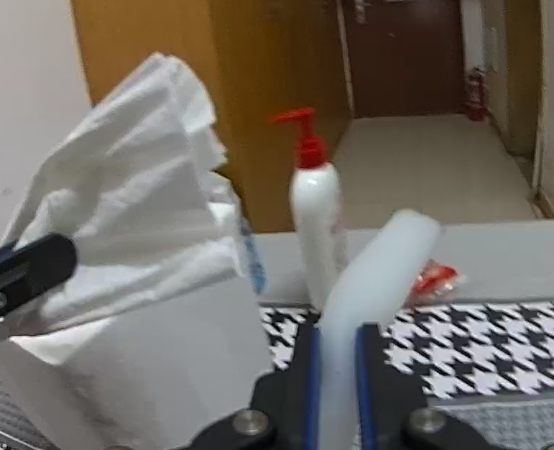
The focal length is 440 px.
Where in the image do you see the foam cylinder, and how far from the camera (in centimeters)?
[379, 274], 13.2 centimeters

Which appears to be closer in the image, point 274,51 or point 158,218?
point 158,218

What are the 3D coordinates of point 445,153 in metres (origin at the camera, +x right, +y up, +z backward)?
(1.141, 0.493, -2.828)

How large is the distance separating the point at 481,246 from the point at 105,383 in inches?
17.29

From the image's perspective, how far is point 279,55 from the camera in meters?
2.004

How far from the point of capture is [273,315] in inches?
17.86

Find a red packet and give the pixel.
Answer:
(432, 277)

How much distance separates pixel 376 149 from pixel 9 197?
97.94 inches

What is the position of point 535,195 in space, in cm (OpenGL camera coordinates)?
(130.8, 15.3, -196.1)

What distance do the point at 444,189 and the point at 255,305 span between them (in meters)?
2.231

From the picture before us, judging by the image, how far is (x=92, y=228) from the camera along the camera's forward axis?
0.153m

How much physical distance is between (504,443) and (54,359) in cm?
29.3

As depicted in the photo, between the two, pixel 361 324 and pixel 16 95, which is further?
pixel 16 95

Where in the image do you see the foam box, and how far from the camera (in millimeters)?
(162, 367), 241 millimeters

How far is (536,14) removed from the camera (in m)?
2.081

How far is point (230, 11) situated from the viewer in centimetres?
147.0

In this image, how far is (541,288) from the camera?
391 mm

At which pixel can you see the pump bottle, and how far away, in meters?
[315, 223], 0.395 meters

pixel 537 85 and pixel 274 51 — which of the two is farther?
pixel 537 85

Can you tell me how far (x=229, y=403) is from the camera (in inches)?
12.21

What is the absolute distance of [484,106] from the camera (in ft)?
10.789
